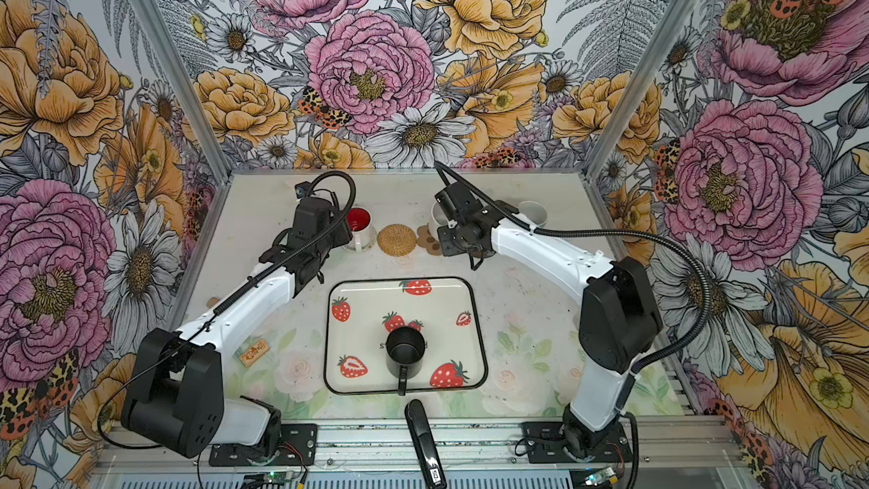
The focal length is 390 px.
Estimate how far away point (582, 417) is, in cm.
64.1
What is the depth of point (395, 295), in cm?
96.0
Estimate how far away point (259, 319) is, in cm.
54.5
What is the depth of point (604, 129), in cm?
116.8
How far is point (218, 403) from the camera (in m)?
0.456
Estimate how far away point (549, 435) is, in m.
0.757
